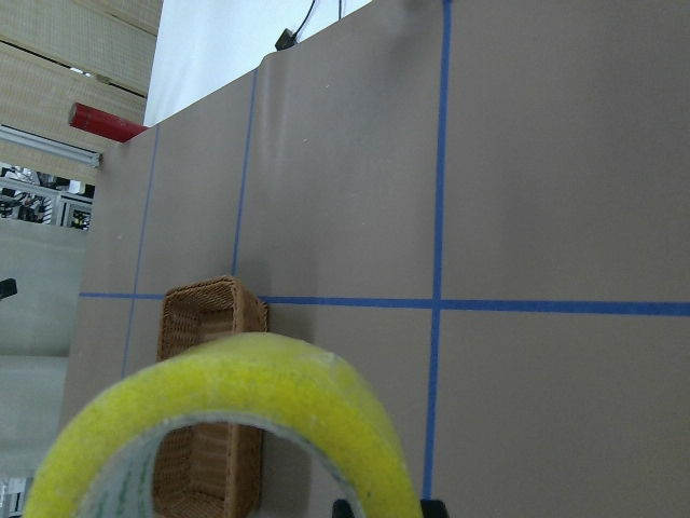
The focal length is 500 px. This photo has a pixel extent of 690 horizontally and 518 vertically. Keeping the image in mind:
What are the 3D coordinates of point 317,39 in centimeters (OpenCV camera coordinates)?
(-4.1, -32.3, 73.7)

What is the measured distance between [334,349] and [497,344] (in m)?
0.216

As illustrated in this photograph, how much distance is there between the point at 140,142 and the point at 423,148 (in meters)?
0.895

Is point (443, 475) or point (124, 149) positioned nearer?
point (443, 475)

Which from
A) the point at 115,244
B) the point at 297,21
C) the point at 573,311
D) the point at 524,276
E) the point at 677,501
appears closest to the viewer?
the point at 677,501

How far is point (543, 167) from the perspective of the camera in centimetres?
44.5

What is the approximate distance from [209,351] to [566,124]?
41.8 cm

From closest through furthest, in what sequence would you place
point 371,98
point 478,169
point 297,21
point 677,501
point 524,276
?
point 677,501, point 524,276, point 478,169, point 371,98, point 297,21

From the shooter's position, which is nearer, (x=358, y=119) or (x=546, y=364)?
(x=546, y=364)

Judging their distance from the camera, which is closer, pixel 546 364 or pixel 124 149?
pixel 546 364

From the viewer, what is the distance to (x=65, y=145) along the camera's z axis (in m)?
1.339

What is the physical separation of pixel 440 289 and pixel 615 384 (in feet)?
0.594

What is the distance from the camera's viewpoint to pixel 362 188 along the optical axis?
0.612 m

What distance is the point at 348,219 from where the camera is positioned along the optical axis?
623mm

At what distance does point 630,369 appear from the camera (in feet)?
1.213

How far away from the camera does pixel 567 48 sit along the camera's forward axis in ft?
1.467

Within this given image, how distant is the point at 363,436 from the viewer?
0.343 ft

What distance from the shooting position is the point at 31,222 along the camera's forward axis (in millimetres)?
1799

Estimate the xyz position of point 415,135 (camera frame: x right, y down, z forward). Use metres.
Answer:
(0.080, -0.138, 0.565)

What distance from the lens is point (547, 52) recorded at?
0.461 meters

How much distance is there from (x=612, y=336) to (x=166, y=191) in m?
0.908

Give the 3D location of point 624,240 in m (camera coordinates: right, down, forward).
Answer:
(0.217, -0.013, 0.386)

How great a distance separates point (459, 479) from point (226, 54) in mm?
1045
